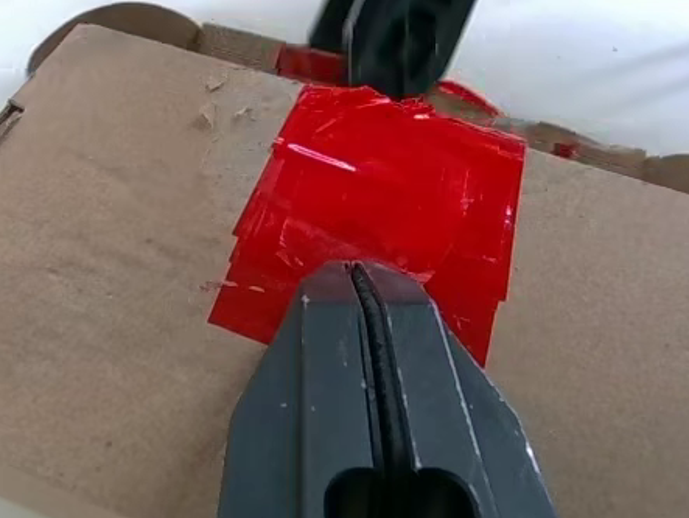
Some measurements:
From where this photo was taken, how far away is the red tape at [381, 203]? 0.110 m
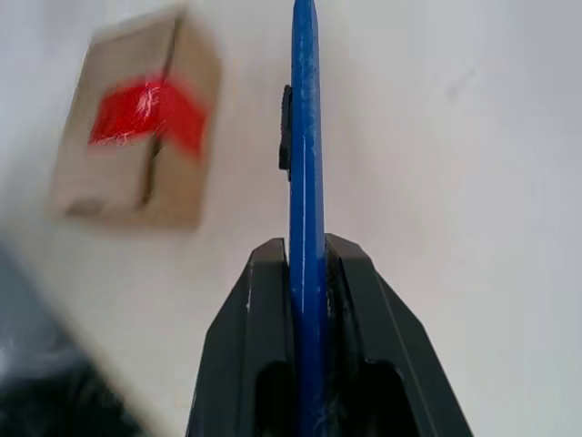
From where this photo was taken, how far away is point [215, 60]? 0.300 m
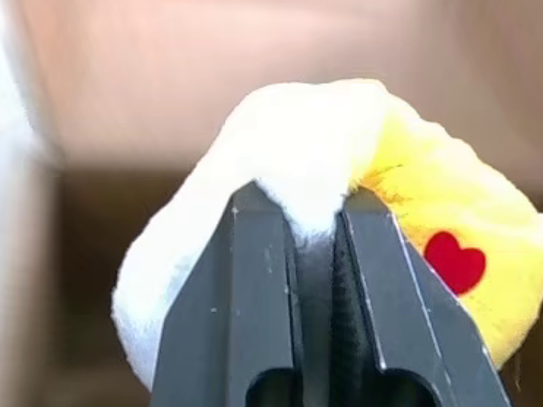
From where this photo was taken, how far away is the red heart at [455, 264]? 0.106 m
